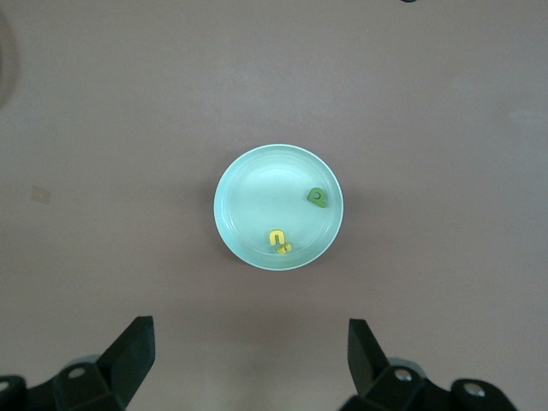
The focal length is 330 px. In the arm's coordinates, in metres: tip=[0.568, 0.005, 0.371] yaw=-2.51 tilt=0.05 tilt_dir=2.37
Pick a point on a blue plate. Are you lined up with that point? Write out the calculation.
Blue plate: at (263, 190)
Where the gripper would land: (264, 205)
Offset right in the picture ≈ -0.002 m
Offset up in the picture ≈ 0.024 m
Picture right, in the arm's axes = (cos(yaw), sin(yaw)) = (cos(-2.51), sin(-2.51)) = (-0.807, -0.590)
Picture up, in the arm's axes = (-sin(yaw), cos(yaw)) = (0.590, -0.807)
Move = offset right × picture right + offset up × picture up = -0.002 × (-0.807, -0.590) + 0.024 × (0.590, -0.807) = (0.016, -0.018) m
Goal = tip + move = (0.568, 0.005) + (0.016, -0.018) = (0.584, -0.013) m
Length of the move = √(0.016² + (-0.018)²) = 0.024 m
Lined up (within 0.02 m)? 0.024 ≥ 0.02, so no
